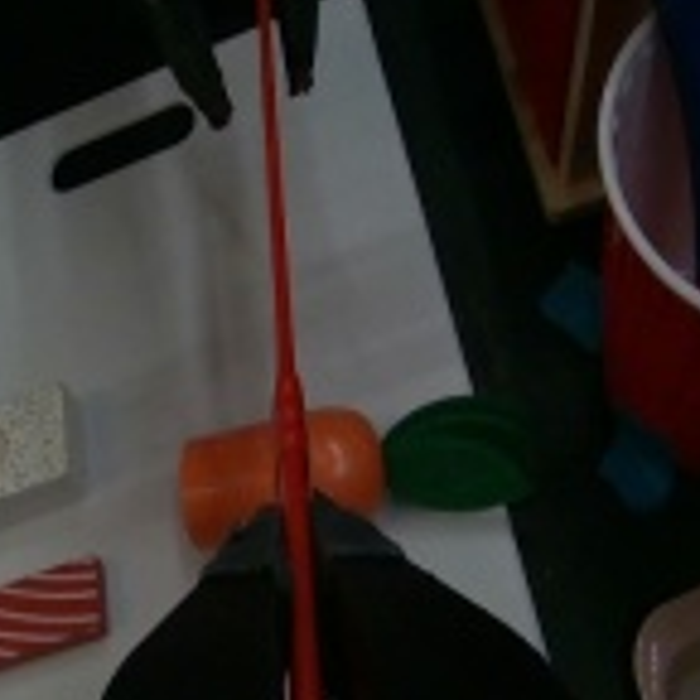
Question: Out of the point at (562, 137) and the point at (644, 644), which one is the farther away?
1: the point at (562, 137)
2: the point at (644, 644)
Answer: 1

Question: the point at (12, 16) vs the point at (65, 663), which is further away
1: the point at (12, 16)
2: the point at (65, 663)
Answer: 1

Question: Measure how far the point at (65, 663) and the point at (12, 16) are from each other.
1: 13.7 centimeters
2: 20.7 centimeters
3: 31.2 centimeters
Answer: 3

Question: What's the camera's distance to the point at (214, 465)?
1: 13.8 centimeters
2: 29.6 centimeters
Answer: 2

Question: please estimate depth for the point at (538, 504)
1: 45.4 centimeters
2: 30.9 centimeters
Answer: 2

Question: In this image, is the point at (7, 514) over 70 centimeters away from the camera?
1: No
2: Yes
Answer: 1

Question: How far off is the point at (7, 514) from the point at (538, 504)?
1: 7.3 centimeters
2: 12.8 centimeters
3: 22.5 centimeters
4: 39.6 centimeters
Answer: 3

Question: Kindly provide the distance between the point at (214, 465) and the point at (644, 644).
1: 34.7 centimeters
2: 16.5 centimeters
Answer: 2

